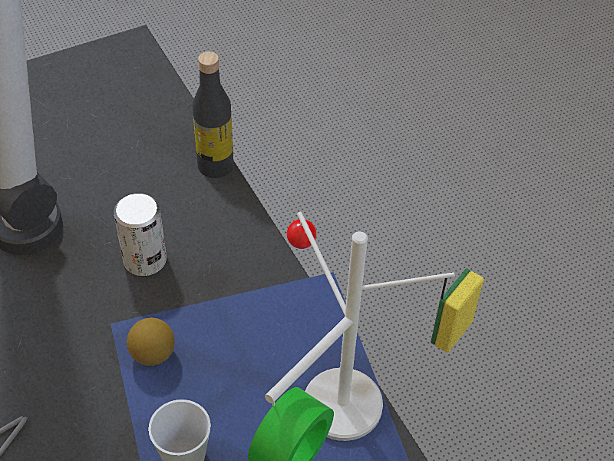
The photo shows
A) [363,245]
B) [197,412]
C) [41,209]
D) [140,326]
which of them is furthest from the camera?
[41,209]

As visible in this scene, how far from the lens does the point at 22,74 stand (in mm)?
1331

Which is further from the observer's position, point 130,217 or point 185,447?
point 130,217

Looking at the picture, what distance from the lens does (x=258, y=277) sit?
1.517m

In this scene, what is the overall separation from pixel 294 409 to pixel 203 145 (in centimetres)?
58.7

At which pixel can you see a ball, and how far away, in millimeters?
(300,234), 1304 millimeters

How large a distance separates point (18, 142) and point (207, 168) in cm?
33.7

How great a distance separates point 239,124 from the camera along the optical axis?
273.1 centimetres

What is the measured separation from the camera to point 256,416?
4.486 feet

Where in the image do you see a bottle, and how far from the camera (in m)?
(212, 121), 1.544 m

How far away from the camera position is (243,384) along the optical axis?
139.8 cm

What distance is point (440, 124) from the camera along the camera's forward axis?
108.32 inches

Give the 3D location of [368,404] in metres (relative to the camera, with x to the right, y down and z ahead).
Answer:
(0.083, 0.238, 1.367)

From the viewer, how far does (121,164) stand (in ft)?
5.441

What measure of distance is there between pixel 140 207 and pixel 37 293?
0.694 feet

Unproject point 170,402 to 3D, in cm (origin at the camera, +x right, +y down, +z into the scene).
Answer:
(-17.6, 22.2, 128.6)

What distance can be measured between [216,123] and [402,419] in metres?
0.915

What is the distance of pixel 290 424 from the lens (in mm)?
1122
